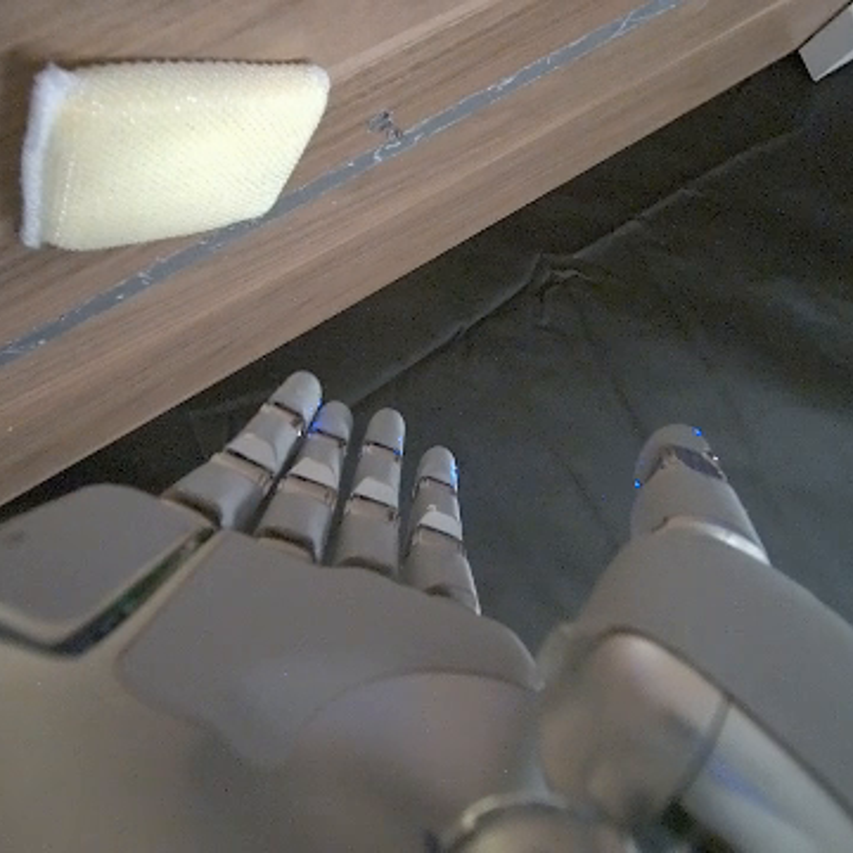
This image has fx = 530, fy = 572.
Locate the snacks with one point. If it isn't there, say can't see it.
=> can't see it
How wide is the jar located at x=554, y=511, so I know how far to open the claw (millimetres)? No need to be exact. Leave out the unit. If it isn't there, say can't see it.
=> can't see it
